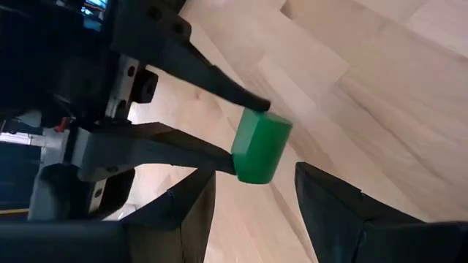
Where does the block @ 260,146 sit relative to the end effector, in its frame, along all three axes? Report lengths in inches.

Right 0.1 in / up 0.4 in / forward 0.3 in

